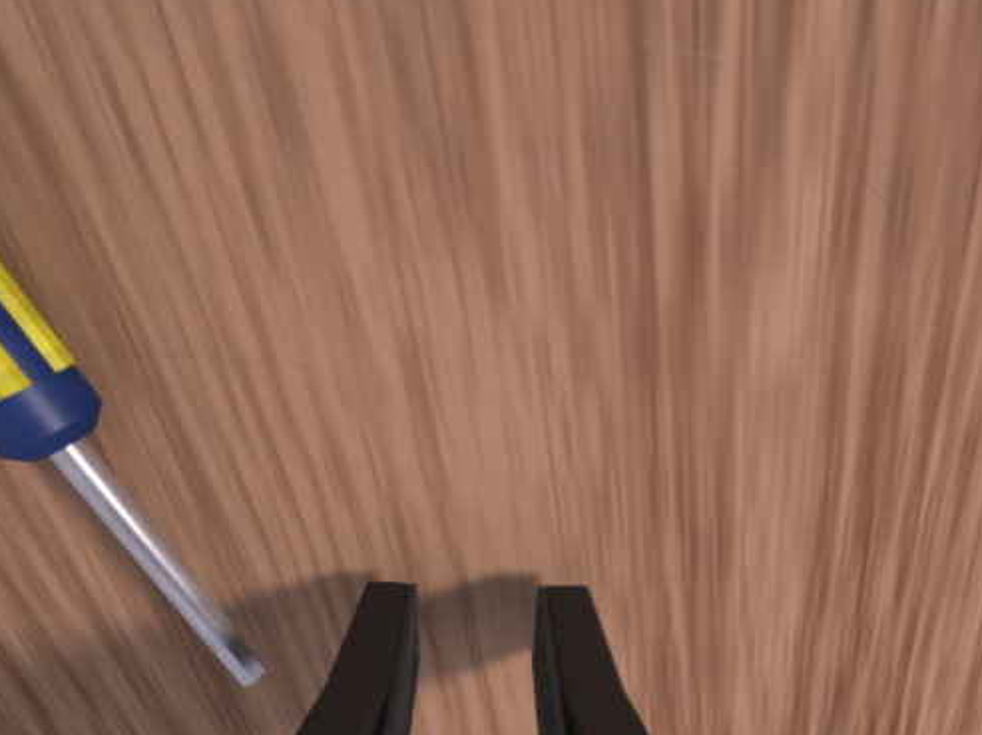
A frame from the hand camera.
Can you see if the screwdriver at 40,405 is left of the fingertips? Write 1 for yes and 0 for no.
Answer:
1
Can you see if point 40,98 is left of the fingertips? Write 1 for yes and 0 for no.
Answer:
1
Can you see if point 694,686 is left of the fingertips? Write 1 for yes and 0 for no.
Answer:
0
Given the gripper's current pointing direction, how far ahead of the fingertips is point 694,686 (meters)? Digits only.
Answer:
0.007
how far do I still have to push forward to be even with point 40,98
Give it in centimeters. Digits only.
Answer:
0.7
